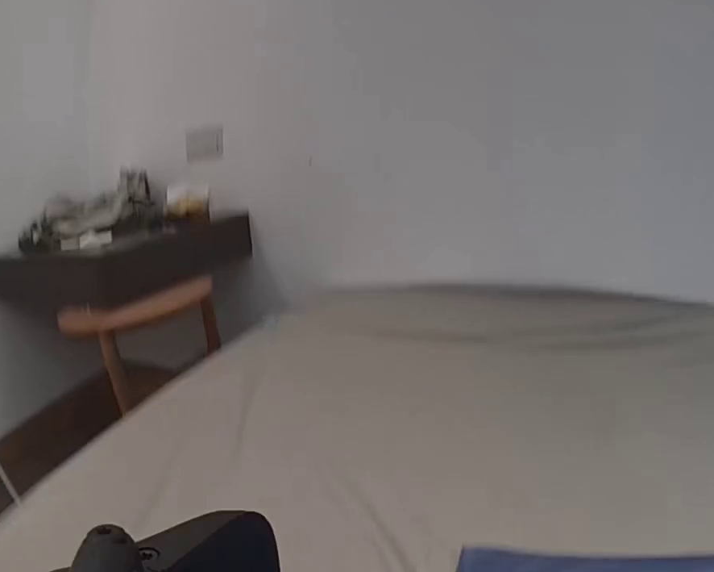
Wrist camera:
Depth to pixel column 462, row 210, please.
126.3 cm
If I drew a straight line from pixel column 462, row 210 to pixel column 354, row 70, how long would it be?
53.2 cm
In the actual world, pixel column 552, row 459 is how far from pixel column 305, row 469?
34.7 cm
Distance of pixel column 193, row 95 from the lens?
155.7 cm
Is pixel column 645, row 336 in front of pixel column 305, row 469, as seen from the camera?
no
How far is pixel column 193, row 95 located from pixel column 462, row 548?
164.0 cm
Quick one: pixel column 552, row 459 or pixel column 462, row 548, which is farther out from the camera?
pixel column 552, row 459
depth from camera for pixel column 354, row 70
128.7 cm
